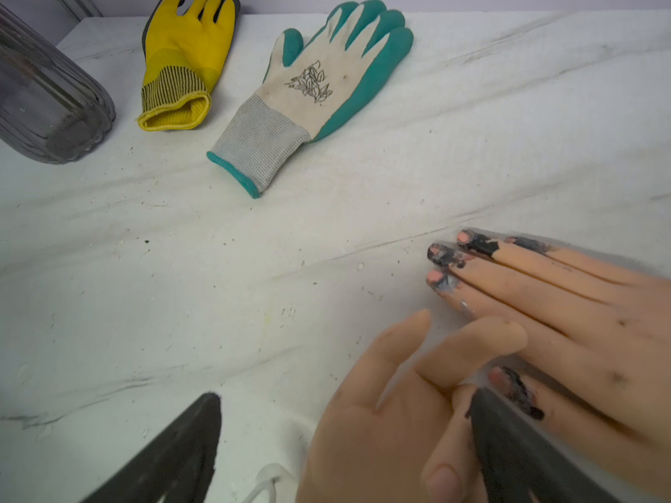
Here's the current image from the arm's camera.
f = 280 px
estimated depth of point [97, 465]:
17.8 centimeters
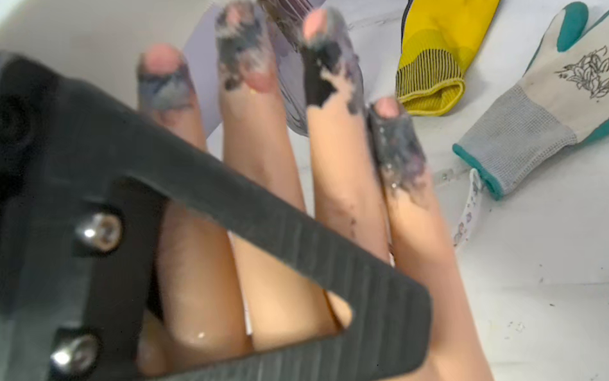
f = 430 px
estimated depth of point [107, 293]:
7.9 centimeters
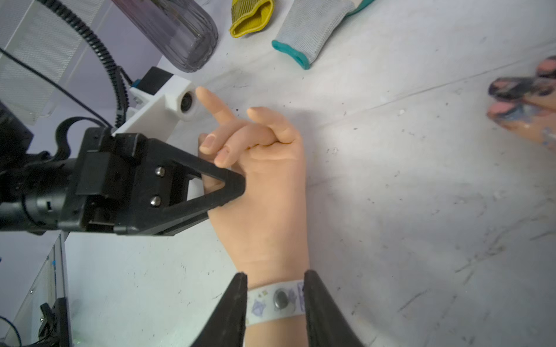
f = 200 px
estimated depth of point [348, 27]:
19.8 centimeters
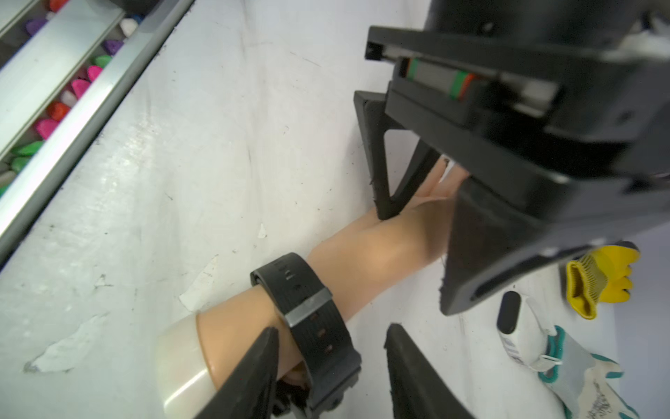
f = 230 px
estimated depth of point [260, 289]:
11.2 centimeters
